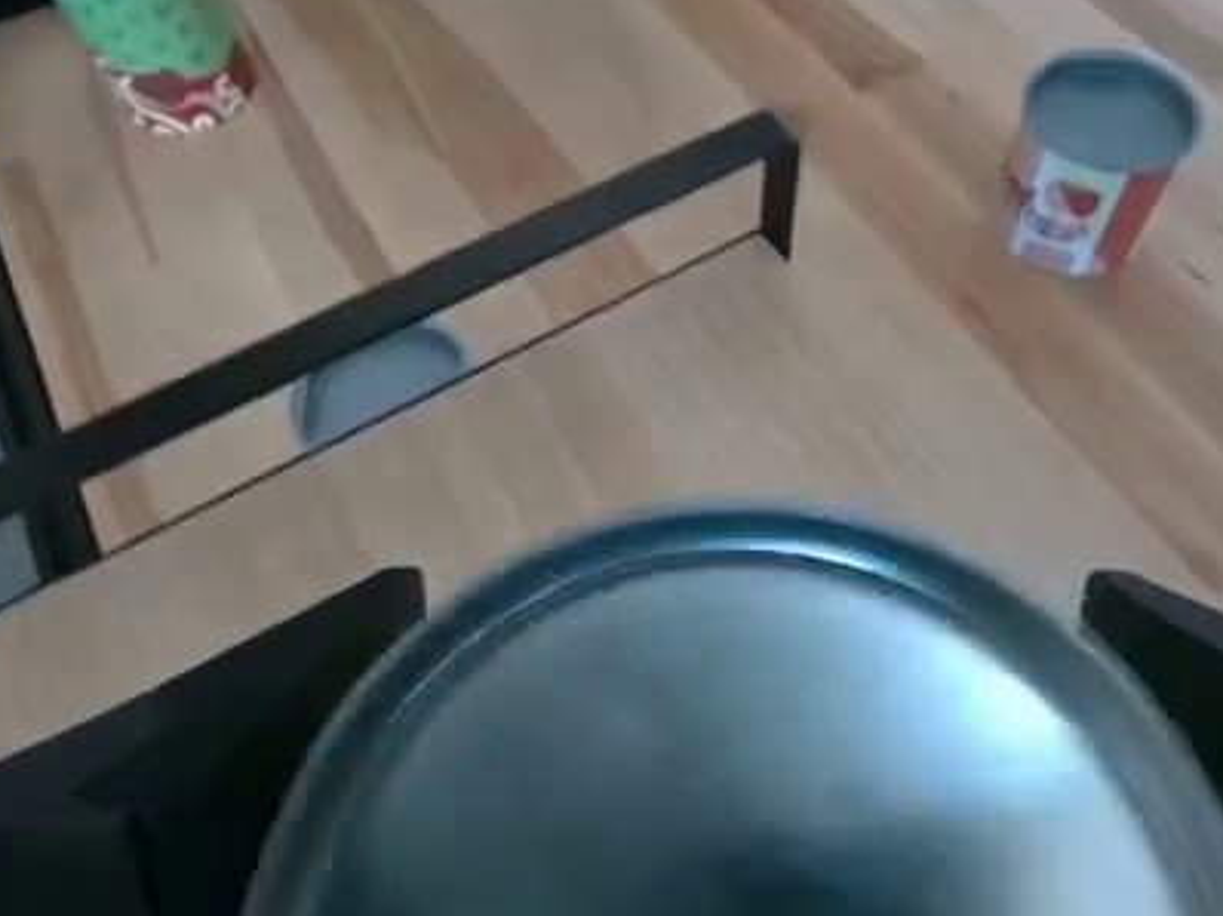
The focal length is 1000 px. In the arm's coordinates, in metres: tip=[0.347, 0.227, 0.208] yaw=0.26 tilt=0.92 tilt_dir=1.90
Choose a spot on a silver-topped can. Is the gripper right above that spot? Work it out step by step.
Silver-topped can: pixel (726, 763)
Going straight down, the gripper lands at: (768, 893)
Gap right in the picture ~ -0.003 m
Gap up in the picture ~ -0.024 m, after correcting for the viewing angle (in raw pixels, the point is above the landing spot)
Picture right, in the arm's axes = (cos(yaw), sin(yaw)) = (cos(0.26), sin(0.26)) = (0.966, 0.257)
Picture up, in the arm's axes = (-sin(yaw), cos(yaw)) = (-0.257, 0.966)
Move = gap right * picture right + gap up * picture up = -0.003 * (0.966, 0.257) + (-0.024) * (-0.257, 0.966) = (0.003, -0.024) m
Target = tip + move = (0.347, 0.227) + (0.003, -0.024) = (0.350, 0.203) m
Length of the move = sqrt(0.003**2 + (-0.024)**2) = 0.024 m
Lined up (within 0.02 m)? 0.024 >= 0.02, so no
